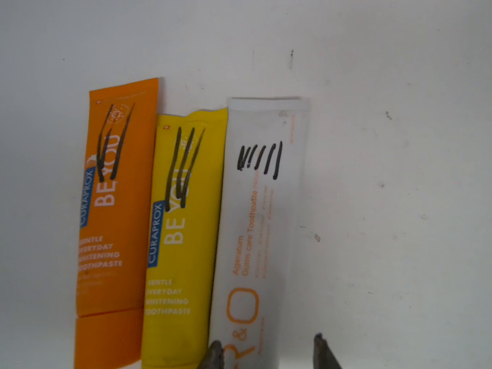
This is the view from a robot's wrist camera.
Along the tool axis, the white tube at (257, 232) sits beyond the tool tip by 41 mm.
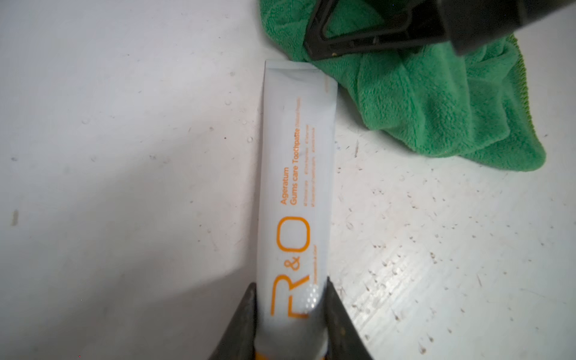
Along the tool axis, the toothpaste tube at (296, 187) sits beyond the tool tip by 28 mm.
